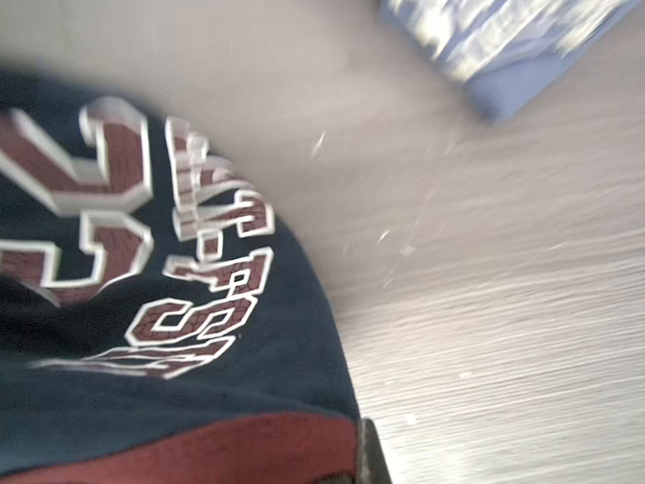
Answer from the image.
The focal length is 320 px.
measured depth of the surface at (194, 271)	17.7 cm.
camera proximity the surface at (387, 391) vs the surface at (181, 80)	The surface at (387, 391).
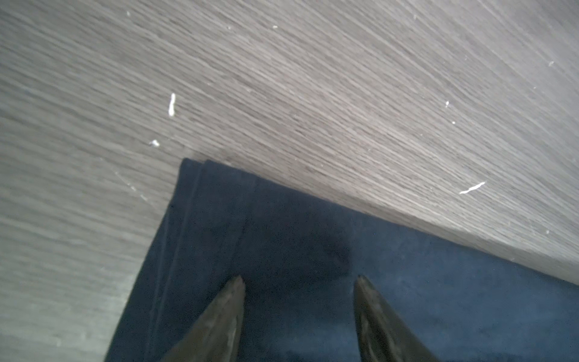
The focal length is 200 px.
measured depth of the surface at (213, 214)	9.7 cm.
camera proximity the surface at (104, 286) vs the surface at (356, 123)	The surface at (104, 286).
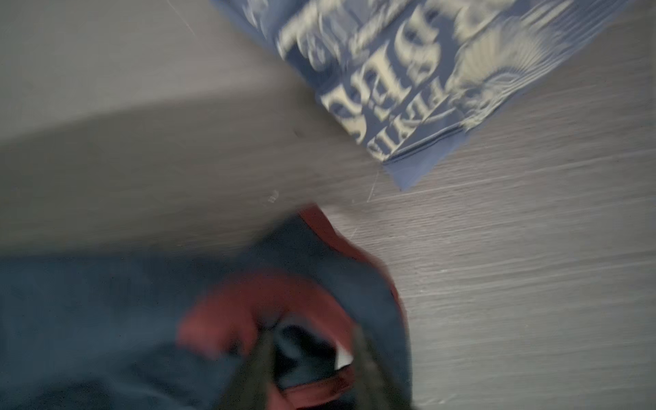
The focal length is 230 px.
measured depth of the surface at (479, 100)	16.6 cm.
